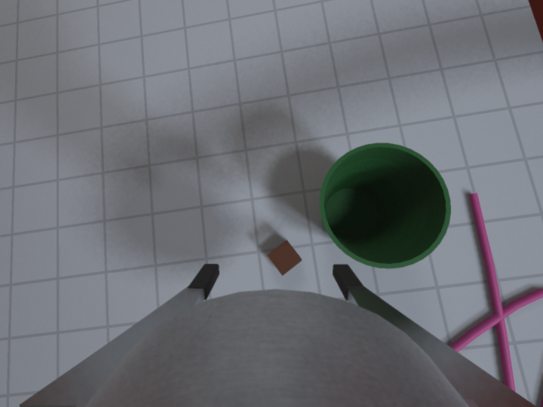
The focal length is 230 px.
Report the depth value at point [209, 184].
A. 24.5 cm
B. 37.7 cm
A.
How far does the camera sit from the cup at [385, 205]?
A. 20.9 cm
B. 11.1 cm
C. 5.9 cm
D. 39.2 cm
A.
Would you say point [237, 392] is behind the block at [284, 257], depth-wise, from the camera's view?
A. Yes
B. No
B.
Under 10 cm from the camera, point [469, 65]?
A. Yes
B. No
B.
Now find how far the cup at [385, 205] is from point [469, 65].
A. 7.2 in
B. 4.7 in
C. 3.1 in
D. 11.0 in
A.
